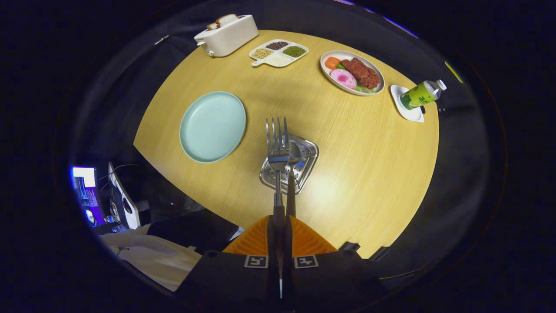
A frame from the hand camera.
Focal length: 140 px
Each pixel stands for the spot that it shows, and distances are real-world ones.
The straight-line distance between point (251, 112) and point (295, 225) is 30.6 centimeters.
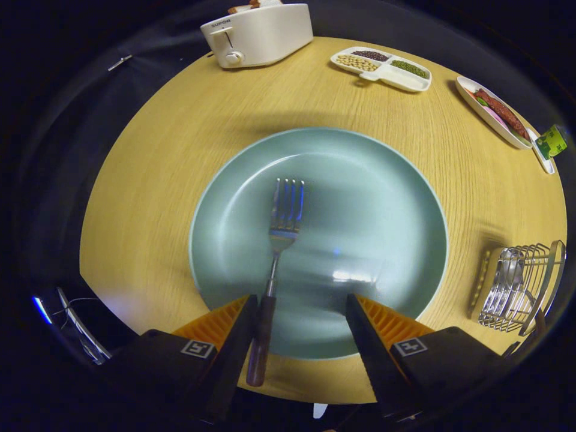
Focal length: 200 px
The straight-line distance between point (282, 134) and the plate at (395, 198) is 11.1 centimeters.
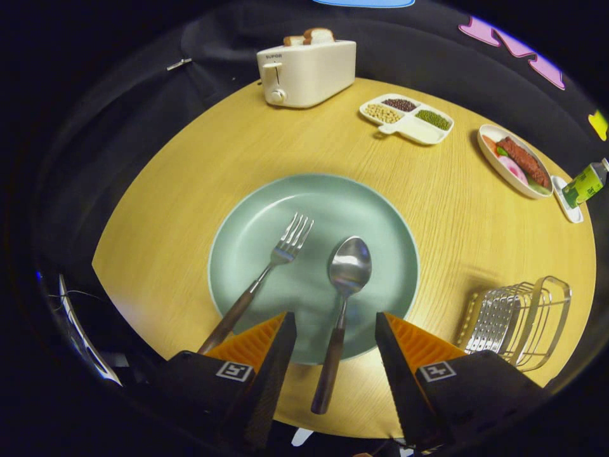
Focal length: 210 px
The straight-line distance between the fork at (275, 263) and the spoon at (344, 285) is 7.2 centimeters.
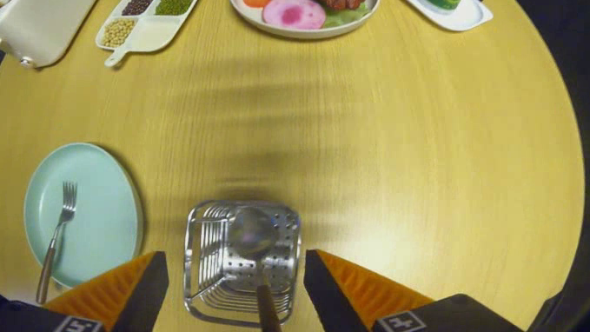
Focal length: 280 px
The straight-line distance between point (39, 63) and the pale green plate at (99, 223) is 35.7 centimeters.
